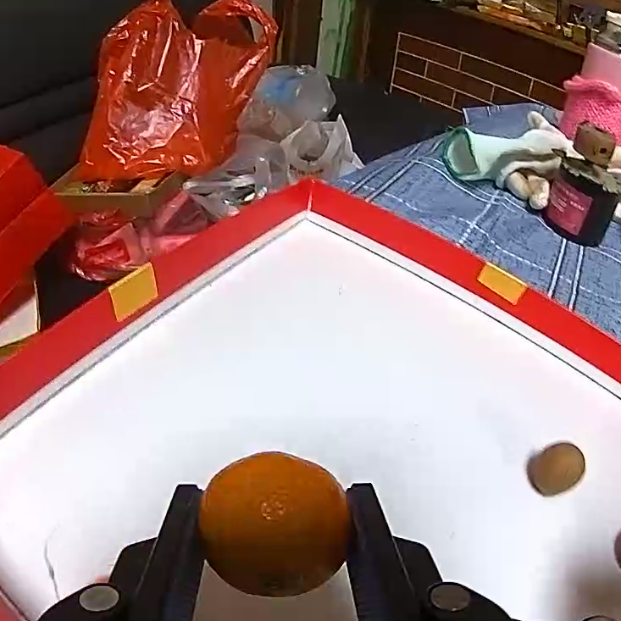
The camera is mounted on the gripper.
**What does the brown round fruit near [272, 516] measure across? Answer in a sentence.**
A gripper closing on the brown round fruit near [272, 516] needs an opening of about 3.2 centimetres.

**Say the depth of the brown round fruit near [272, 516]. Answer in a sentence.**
Measured from the camera, the brown round fruit near [272, 516] is 10.0 centimetres away.

